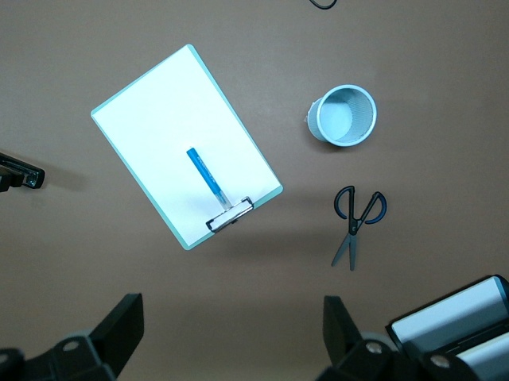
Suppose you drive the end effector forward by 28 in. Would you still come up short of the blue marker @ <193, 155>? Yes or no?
no
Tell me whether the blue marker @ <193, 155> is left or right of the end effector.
left
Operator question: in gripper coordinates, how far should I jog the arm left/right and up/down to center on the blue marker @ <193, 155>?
3.8 in to the left, 3.2 in up
